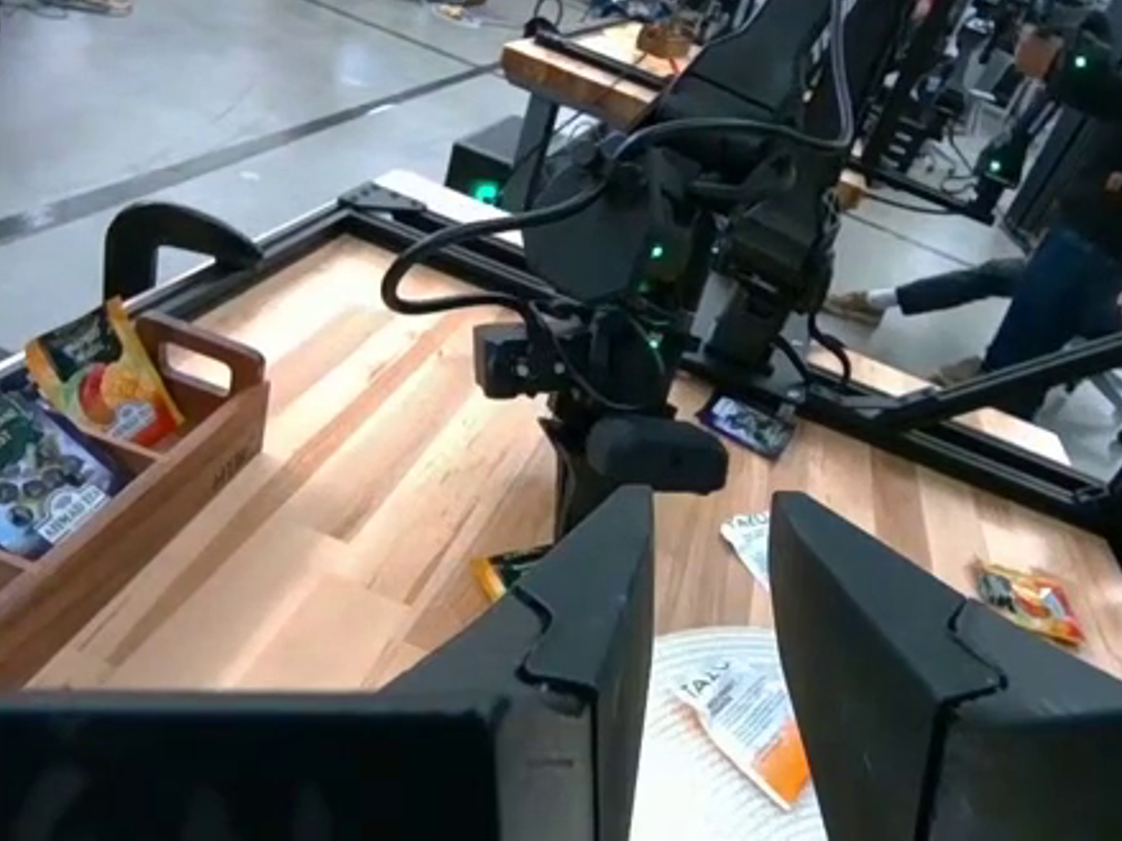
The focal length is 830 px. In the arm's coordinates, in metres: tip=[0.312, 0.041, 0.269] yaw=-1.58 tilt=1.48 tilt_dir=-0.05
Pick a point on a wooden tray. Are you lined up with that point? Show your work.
Wooden tray: pixel (47, 594)
Spot straight below the gripper: below the picture
Error right in the picture ≈ -0.186 m
Error up in the picture ≈ 0.159 m
Picture right, in the arm's axes = (cos(yaw), sin(yaw)) = (cos(-1.58), sin(-1.58)) = (-0.009, -1.000)
Picture up, in the arm's axes = (-sin(yaw), cos(yaw)) = (1.000, -0.009)
Move = error right × picture right + error up × picture up = -0.186 × (-0.009, -1.000) + 0.159 × (1.000, -0.009) = (0.161, 0.185) m
New position = tip + move = (0.312, 0.041) + (0.161, 0.185) = (0.473, 0.226) m
Length of the move = √(0.161² + 0.185²) = 0.245 m
Lined up (within 0.02 m)? 0.245 ≥ 0.02, so no
